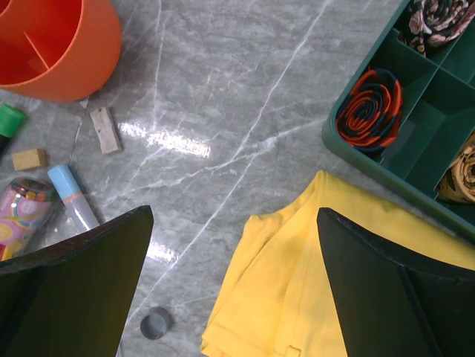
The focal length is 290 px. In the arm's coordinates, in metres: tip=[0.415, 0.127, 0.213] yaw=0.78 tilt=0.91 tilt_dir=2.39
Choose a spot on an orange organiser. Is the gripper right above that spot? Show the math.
Orange organiser: pixel (60, 44)
Spot straight below the gripper: (249, 198)
Gap right in the image ~ -0.222 m
Gap up in the image ~ 0.181 m
Image right, in the arm's axes = (cos(yaw), sin(yaw)) = (cos(0.78), sin(0.78)) = (0.711, 0.703)
Image up, in the arm's axes = (-sin(yaw), cos(yaw)) = (-0.703, 0.711)
Move = gap right * image right + gap up * image up = -0.222 * (0.711, 0.703) + 0.181 * (-0.703, 0.711) = (-0.285, -0.027) m
Goal = tip + move = (0.415, 0.127) + (-0.285, -0.027) = (0.130, 0.100) m
Length of the move = sqrt((-0.285)**2 + (-0.027)**2) = 0.286 m
Lined up (within 0.02 m)? 0.286 >= 0.02, so no
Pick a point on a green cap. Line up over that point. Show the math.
Green cap: pixel (12, 118)
Spot straight below the gripper: (249, 198)
Gap right in the image ~ -0.285 m
Gap up in the image ~ 0.096 m
Image right, in the arm's axes = (cos(yaw), sin(yaw)) = (cos(0.78), sin(0.78)) = (0.711, 0.703)
Image up, in the arm's axes = (-sin(yaw), cos(yaw)) = (-0.703, 0.711)
Move = gap right * image right + gap up * image up = -0.285 * (0.711, 0.703) + 0.096 * (-0.703, 0.711) = (-0.270, -0.132) m
Goal = tip + move = (0.415, 0.127) + (-0.270, -0.132) = (0.145, -0.005) m
Length of the move = sqrt((-0.270)**2 + (-0.132)**2) = 0.301 m
Lined up already (within 0.02 m)? 0.301 >= 0.02, so no
